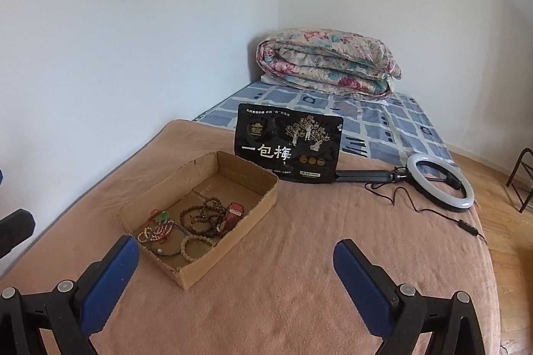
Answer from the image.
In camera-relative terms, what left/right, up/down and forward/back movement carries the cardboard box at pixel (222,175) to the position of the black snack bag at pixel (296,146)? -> 16.1cm to the right, 6.3cm up, 2.9cm back
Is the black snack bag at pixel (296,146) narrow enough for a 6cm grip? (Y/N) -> N
